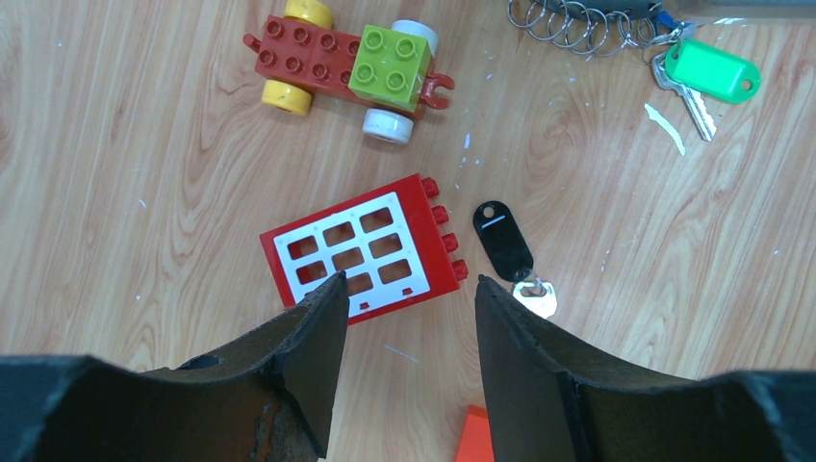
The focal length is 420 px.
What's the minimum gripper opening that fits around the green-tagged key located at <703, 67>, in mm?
About 23 mm, judging by the image.
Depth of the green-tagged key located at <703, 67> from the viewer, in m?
The depth is 0.215 m.
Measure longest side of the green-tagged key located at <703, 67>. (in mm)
About 49 mm, I think.
